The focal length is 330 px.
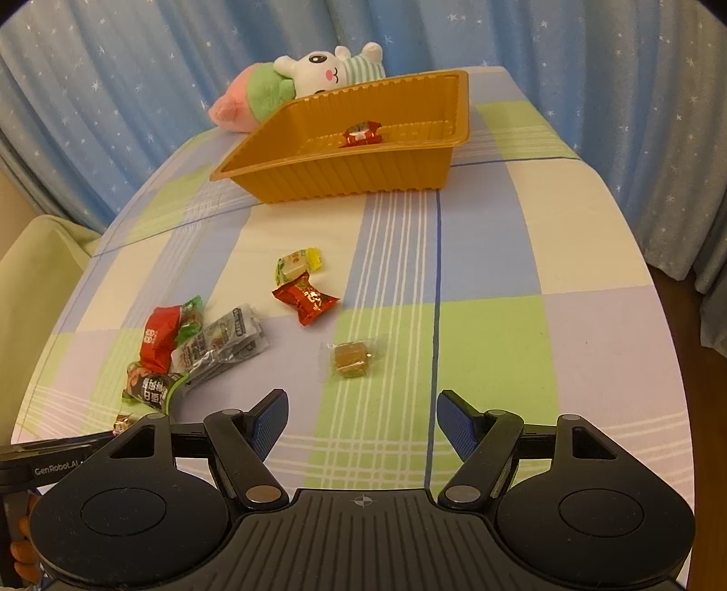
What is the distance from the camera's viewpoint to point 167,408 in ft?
0.699

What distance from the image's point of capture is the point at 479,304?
0.747ft

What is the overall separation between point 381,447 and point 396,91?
417 mm

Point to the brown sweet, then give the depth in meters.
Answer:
[350,359], 0.220 meters

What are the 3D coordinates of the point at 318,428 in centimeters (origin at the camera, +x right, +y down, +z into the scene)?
(-2.8, 7.2, 20.9)

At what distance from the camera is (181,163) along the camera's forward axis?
0.623 metres

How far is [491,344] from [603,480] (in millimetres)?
160

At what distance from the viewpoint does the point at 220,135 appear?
25.76 inches

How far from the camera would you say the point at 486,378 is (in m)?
0.196

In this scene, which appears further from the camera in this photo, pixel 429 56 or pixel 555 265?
pixel 429 56

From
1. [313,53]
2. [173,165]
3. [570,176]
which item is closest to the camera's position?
[570,176]

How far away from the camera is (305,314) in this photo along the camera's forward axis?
0.254 m

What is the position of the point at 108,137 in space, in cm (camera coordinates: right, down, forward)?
(-83.0, -58.0, 76.7)

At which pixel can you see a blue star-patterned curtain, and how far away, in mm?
(114, 91), 641 mm

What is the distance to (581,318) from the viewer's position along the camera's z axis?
0.642ft

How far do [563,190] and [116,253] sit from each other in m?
0.656

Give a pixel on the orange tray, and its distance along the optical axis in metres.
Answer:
(341, 182), 0.321 metres

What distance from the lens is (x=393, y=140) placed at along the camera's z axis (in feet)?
1.277

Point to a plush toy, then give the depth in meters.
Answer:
(291, 87), 0.480 meters

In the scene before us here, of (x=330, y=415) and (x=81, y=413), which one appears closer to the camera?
(x=330, y=415)

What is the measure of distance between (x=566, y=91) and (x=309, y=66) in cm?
62.5
